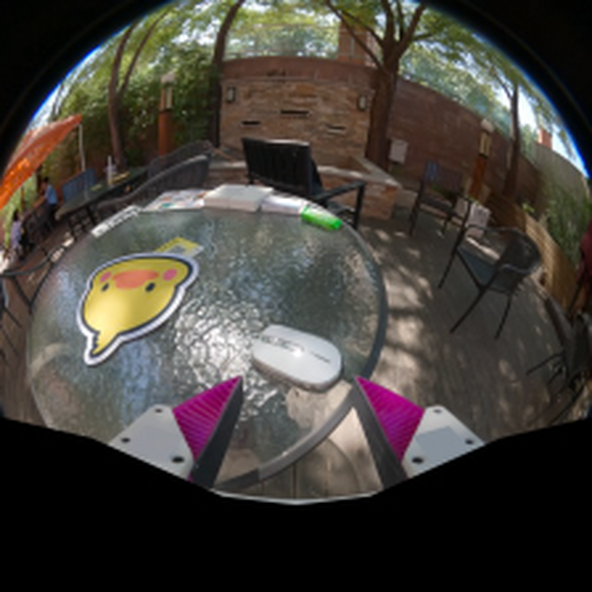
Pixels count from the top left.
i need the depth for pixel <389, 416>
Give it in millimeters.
Approx. 99 mm
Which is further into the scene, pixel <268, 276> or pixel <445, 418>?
Pixel <268, 276>
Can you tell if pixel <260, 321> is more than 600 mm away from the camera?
No
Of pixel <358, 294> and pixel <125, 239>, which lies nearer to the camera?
Pixel <358, 294>
